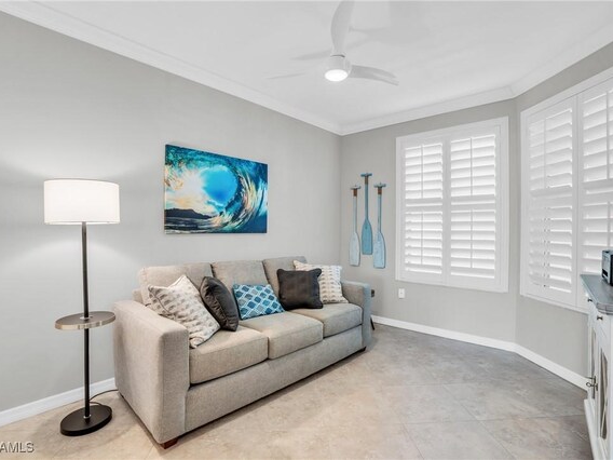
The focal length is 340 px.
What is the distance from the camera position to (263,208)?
3749 mm

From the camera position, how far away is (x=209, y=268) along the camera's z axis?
295 cm

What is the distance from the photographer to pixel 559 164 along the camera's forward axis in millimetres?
2890

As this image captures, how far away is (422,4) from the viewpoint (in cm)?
218

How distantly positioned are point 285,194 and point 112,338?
231 centimetres

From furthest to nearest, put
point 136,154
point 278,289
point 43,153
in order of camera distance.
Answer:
point 278,289
point 136,154
point 43,153

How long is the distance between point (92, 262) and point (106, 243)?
0.17m

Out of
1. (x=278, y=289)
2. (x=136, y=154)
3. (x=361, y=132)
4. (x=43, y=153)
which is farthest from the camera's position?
(x=361, y=132)

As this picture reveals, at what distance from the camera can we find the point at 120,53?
2.62 meters

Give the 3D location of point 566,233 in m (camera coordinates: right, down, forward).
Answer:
(2.17, 0.03, 2.82)

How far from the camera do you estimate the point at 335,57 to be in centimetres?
225

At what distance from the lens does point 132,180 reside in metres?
2.70

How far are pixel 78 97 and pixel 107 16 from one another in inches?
23.5

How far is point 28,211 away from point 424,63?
3284mm

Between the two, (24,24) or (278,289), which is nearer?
(24,24)

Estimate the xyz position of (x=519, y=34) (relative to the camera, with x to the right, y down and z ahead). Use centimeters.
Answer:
(160, -147, 253)

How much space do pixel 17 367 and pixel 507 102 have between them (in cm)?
475

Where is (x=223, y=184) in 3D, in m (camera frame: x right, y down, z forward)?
(-0.82, -0.45, 3.32)

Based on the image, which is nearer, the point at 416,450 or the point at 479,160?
the point at 416,450

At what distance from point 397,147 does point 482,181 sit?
3.71ft

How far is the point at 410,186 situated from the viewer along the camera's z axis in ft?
13.7

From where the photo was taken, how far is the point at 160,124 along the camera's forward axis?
9.42ft

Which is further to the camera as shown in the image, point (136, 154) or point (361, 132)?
point (361, 132)
